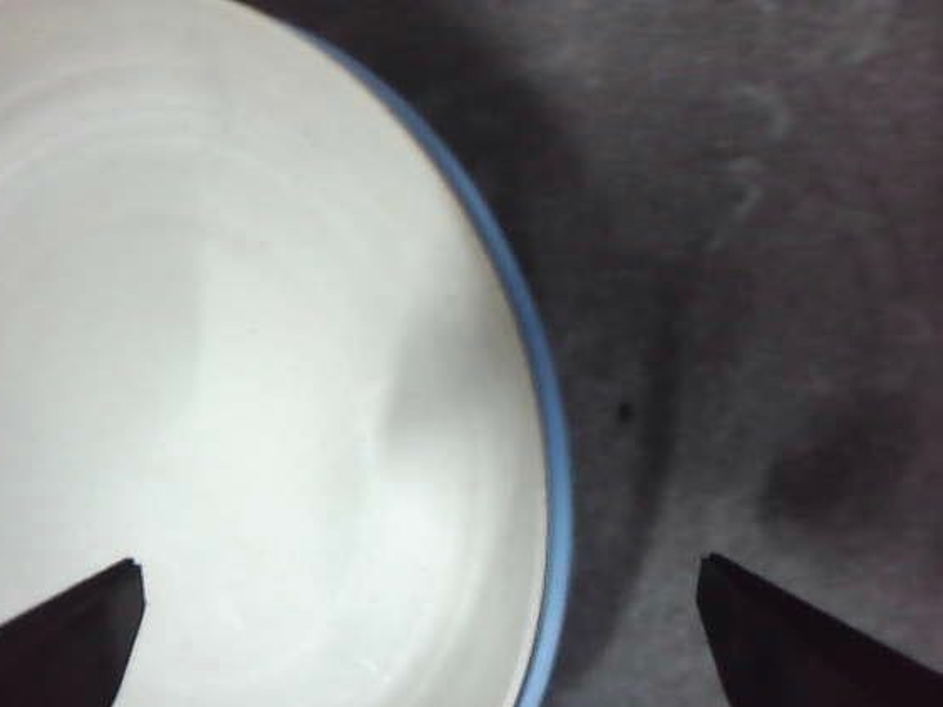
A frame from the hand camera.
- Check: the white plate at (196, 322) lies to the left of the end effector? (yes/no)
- yes
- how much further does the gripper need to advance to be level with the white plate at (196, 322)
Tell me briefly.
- Around 2.9 inches to go.
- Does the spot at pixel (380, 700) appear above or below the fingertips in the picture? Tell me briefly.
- In the picture, the spot at pixel (380, 700) is below the fingertips.
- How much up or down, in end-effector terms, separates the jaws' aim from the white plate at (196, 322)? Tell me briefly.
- About 0.9 inches up.
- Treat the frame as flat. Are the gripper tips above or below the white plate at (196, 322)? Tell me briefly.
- The gripper tips appear below the white plate at (196, 322) in the frame.
